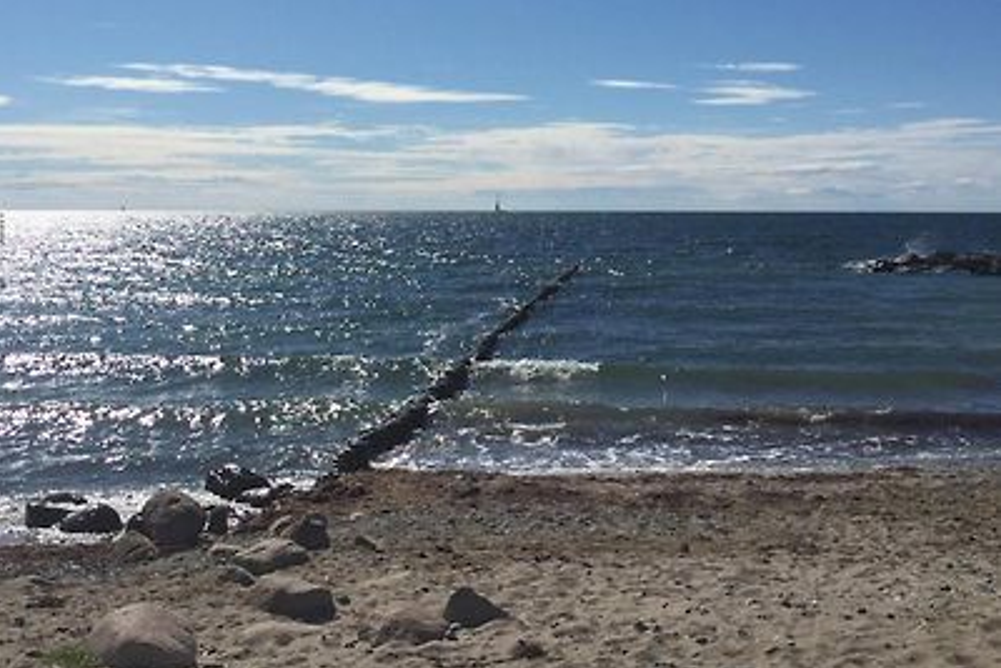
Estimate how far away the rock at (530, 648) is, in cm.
1028.1
